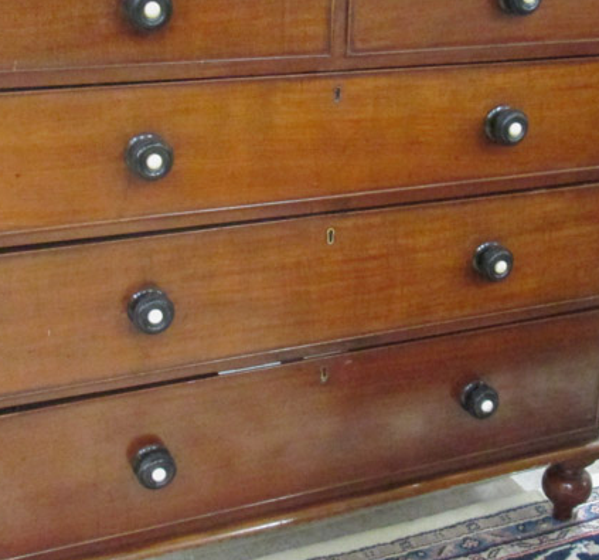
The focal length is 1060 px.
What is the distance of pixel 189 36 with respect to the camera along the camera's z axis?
1.08 m

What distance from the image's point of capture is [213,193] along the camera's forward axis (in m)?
1.16

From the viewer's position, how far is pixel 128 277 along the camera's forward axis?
1.16 meters

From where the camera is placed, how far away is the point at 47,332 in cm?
114

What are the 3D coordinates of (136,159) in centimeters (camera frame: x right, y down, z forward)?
(-17, -12, 108)

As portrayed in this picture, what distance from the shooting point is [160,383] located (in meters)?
1.23

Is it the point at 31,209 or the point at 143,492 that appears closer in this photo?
the point at 31,209

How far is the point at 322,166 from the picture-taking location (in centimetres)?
120

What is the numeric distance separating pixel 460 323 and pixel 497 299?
60mm

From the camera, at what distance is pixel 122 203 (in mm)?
1119

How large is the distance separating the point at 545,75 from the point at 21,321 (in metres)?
0.68

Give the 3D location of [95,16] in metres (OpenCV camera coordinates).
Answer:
(-0.20, -0.26, 1.03)

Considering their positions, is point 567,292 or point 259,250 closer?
point 259,250

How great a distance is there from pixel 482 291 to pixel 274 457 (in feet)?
1.12

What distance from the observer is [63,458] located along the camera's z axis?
1.21 m

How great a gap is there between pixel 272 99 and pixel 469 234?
0.33 m

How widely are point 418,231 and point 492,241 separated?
11 cm

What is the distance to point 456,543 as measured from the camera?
1557mm

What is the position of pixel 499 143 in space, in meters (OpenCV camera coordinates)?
(0.24, -0.17, 1.28)

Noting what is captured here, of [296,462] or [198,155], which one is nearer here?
[198,155]

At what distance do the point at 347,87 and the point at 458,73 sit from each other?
0.15m
